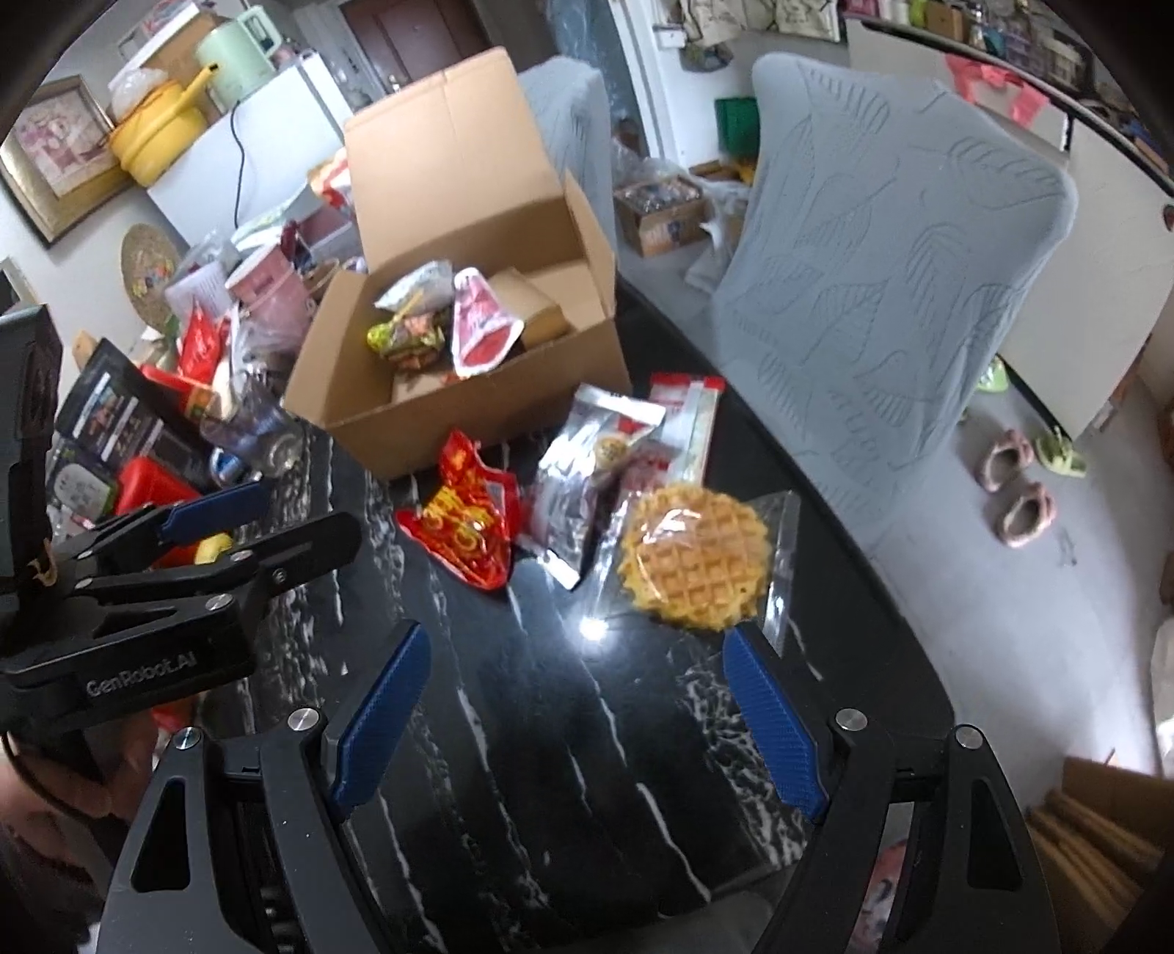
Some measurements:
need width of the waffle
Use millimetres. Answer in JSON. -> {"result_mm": 89}
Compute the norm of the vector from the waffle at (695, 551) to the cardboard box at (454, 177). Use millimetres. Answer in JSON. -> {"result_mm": 445}
